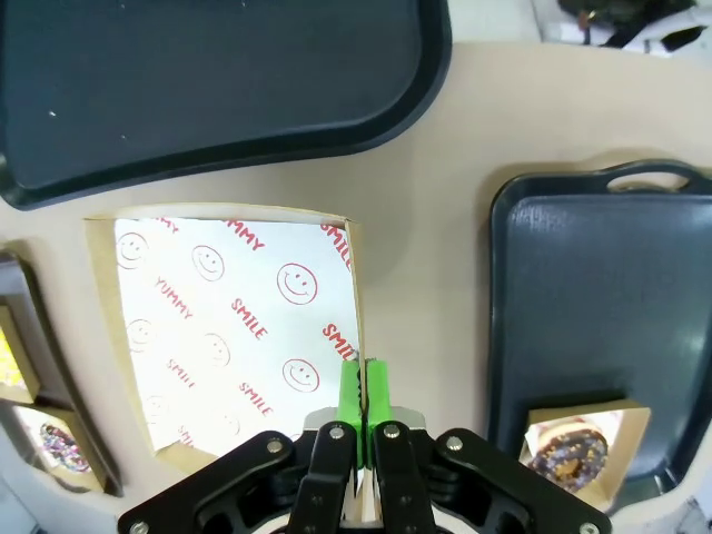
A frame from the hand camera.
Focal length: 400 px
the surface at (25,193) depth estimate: 330 millimetres
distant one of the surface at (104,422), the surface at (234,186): The surface at (104,422)
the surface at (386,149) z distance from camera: 282 millimetres
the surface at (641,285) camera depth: 295 millimetres
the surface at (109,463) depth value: 449 millimetres
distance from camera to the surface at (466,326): 323 millimetres
